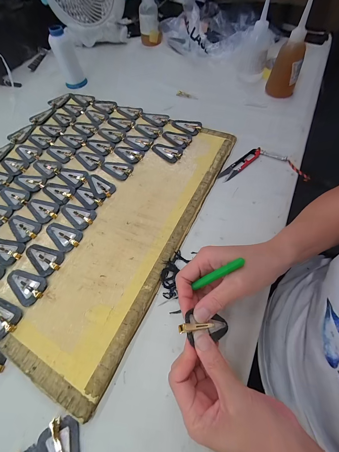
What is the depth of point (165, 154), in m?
0.422
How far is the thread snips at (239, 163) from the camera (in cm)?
41.0
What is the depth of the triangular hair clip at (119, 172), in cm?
41.2
